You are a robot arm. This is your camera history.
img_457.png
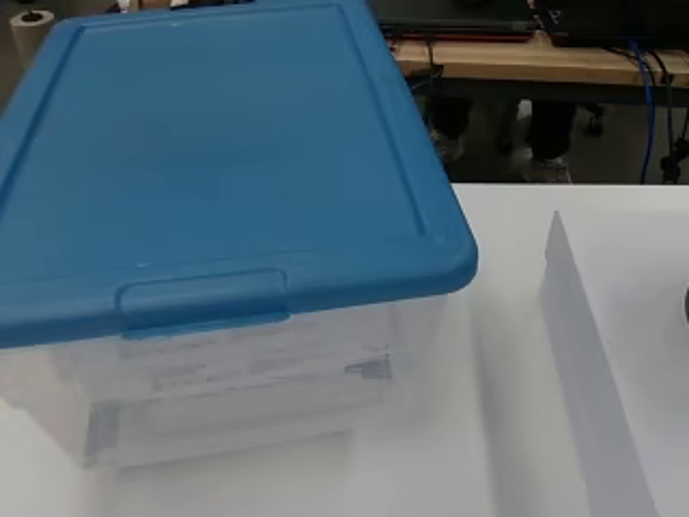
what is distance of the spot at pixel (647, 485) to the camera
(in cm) 38.1 cm
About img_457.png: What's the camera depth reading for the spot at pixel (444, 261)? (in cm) 34.2 cm
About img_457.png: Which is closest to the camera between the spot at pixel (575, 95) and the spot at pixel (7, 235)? the spot at pixel (7, 235)
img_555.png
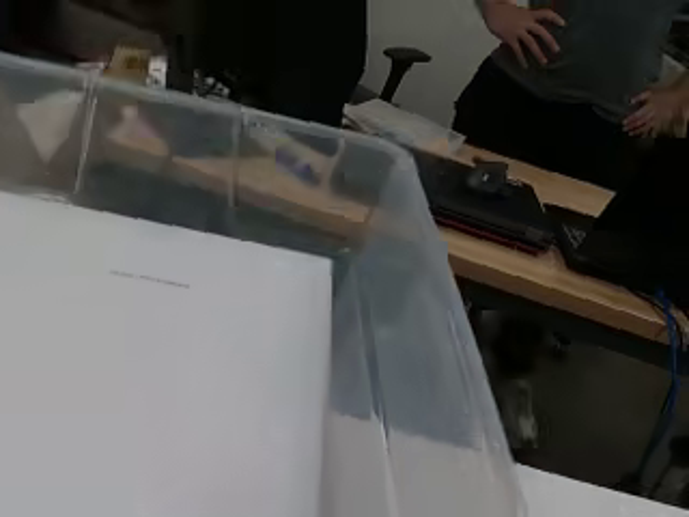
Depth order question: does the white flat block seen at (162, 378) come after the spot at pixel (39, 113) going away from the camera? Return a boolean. false
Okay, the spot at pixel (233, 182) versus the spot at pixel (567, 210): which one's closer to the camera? the spot at pixel (233, 182)
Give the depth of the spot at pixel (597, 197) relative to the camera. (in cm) 138.9 cm
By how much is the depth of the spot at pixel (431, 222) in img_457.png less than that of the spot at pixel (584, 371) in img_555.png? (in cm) 176.0 cm
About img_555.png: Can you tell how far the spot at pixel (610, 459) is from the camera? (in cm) 177.5 cm
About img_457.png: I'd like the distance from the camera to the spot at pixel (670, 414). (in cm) 41.3 cm
